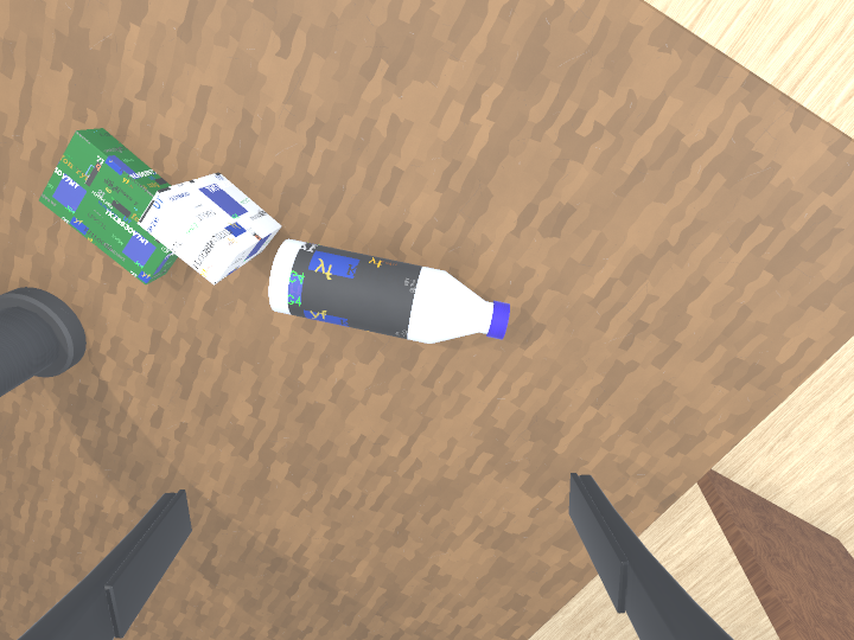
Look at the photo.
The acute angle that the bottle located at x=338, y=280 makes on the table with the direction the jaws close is 11 degrees.
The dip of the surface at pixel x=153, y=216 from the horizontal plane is 0 degrees.
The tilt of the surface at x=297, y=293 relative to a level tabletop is 1 degree.
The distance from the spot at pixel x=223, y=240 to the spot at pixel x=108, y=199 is 5.1 inches.
